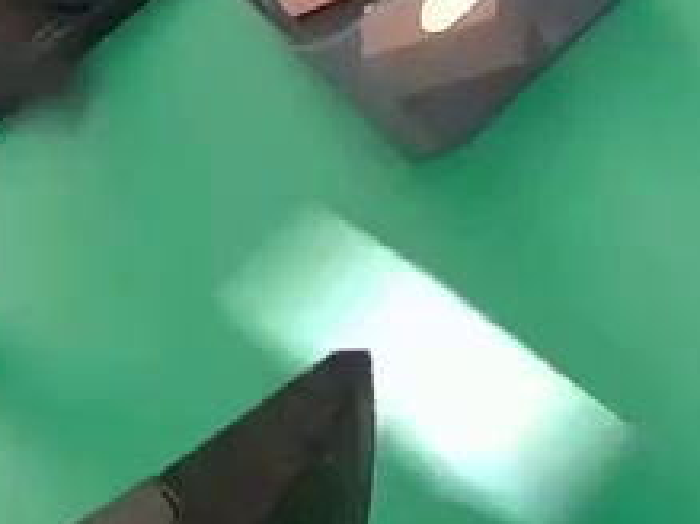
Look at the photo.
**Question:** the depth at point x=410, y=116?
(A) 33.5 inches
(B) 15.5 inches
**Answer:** B

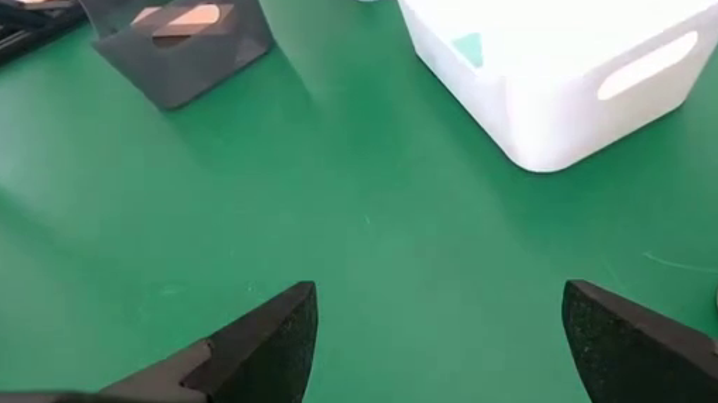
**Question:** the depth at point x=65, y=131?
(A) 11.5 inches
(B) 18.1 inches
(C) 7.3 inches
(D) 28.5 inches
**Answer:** B

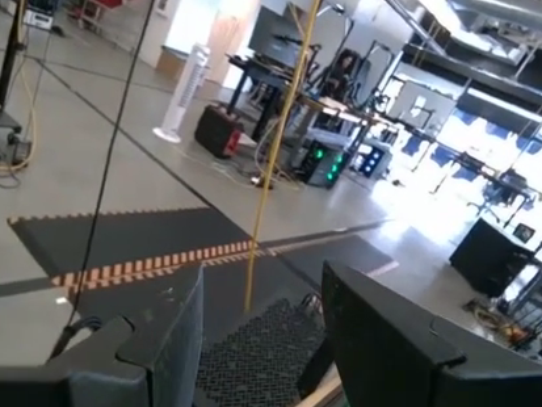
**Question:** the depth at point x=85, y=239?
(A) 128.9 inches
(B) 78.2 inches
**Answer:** B

